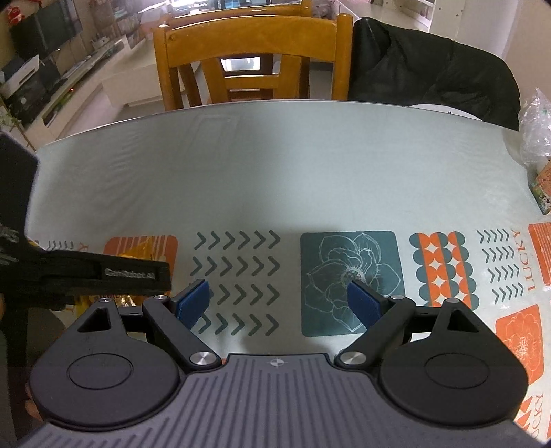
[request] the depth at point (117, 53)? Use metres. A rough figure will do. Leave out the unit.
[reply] 2.20
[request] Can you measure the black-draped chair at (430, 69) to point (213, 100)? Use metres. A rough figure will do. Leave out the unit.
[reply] 0.47
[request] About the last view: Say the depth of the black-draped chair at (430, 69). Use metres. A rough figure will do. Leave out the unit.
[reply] 0.38
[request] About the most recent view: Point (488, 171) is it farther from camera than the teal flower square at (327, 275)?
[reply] Yes
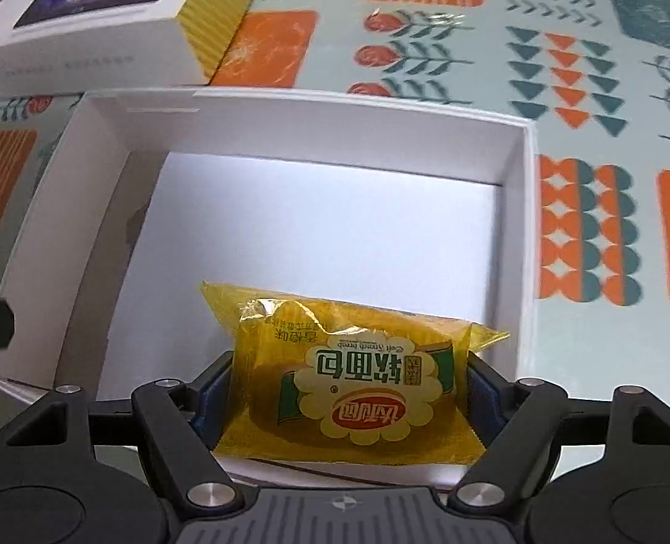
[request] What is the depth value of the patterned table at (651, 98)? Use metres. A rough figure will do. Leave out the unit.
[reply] 0.27
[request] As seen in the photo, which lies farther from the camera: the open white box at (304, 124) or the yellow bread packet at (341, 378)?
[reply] open white box
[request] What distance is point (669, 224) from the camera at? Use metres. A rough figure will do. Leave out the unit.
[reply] 0.24
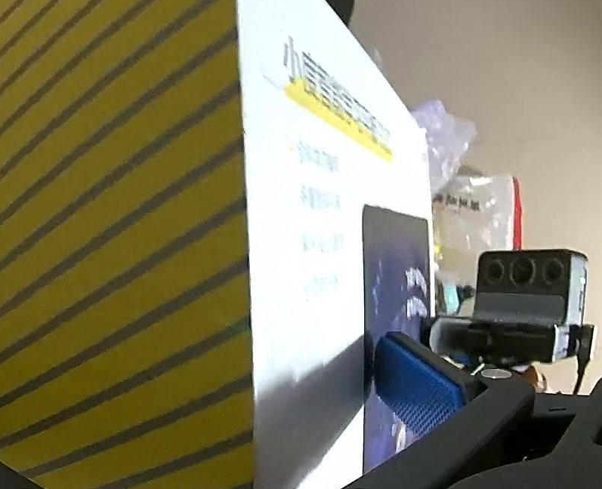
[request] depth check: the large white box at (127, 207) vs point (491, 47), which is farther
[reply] point (491, 47)
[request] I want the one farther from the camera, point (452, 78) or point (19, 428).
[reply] point (452, 78)
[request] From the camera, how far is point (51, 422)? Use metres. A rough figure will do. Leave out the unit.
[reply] 0.09
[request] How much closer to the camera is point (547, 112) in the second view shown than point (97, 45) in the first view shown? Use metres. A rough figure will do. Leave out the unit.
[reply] 1.78
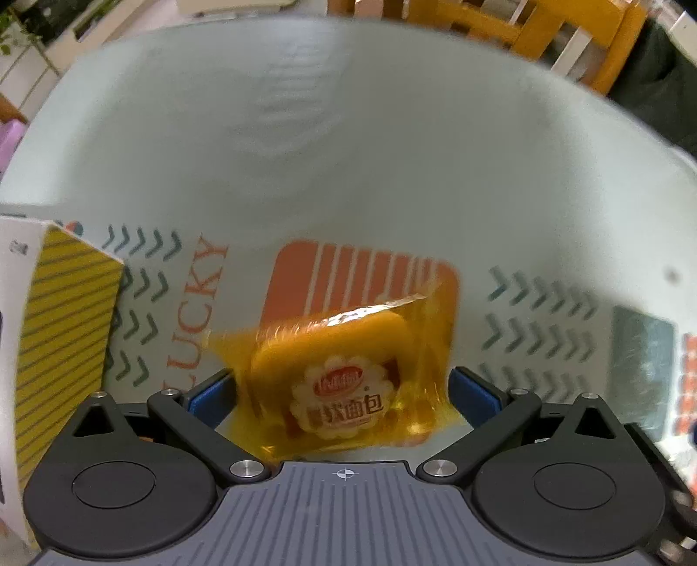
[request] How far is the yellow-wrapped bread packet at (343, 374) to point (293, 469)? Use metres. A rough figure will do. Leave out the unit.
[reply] 0.06
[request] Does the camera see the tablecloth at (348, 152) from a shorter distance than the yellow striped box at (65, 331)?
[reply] No
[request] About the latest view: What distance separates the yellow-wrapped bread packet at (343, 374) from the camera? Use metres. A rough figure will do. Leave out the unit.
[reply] 0.12
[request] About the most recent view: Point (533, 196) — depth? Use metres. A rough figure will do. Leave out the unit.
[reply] 0.19
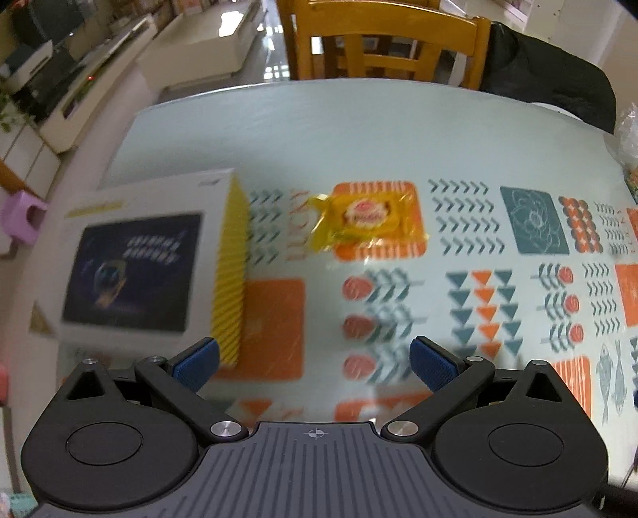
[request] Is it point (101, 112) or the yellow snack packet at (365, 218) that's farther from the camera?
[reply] point (101, 112)
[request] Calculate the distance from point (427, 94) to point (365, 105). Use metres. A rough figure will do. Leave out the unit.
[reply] 0.12
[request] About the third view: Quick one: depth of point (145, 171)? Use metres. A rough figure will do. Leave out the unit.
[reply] 0.09
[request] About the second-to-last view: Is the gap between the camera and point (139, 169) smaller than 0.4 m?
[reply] Yes
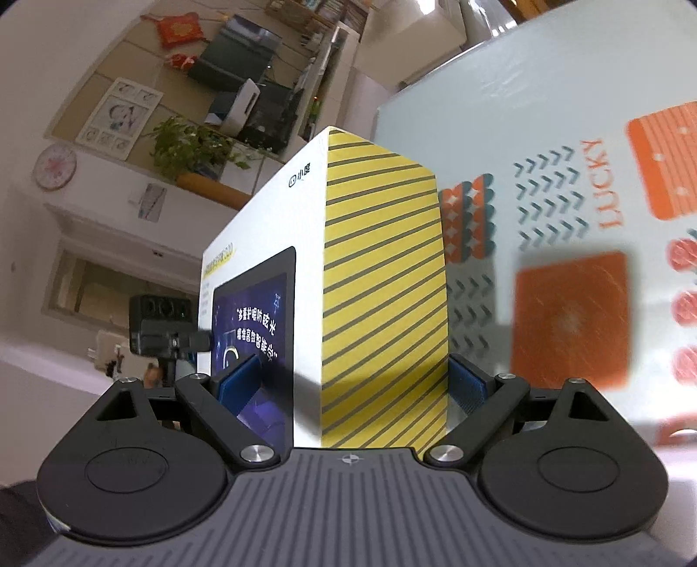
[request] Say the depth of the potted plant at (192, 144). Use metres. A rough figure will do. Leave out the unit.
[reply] 1.79
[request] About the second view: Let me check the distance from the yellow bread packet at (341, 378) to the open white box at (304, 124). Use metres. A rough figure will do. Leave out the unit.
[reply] 0.16
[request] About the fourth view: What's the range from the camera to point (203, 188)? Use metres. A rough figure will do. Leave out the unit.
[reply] 0.18
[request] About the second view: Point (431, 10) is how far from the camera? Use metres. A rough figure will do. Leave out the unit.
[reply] 0.32
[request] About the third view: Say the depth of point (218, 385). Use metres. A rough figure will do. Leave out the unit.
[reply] 0.09
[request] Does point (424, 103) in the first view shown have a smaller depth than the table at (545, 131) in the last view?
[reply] No
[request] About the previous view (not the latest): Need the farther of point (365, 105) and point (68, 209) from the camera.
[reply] point (365, 105)
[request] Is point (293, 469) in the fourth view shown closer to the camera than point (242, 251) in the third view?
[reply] Yes
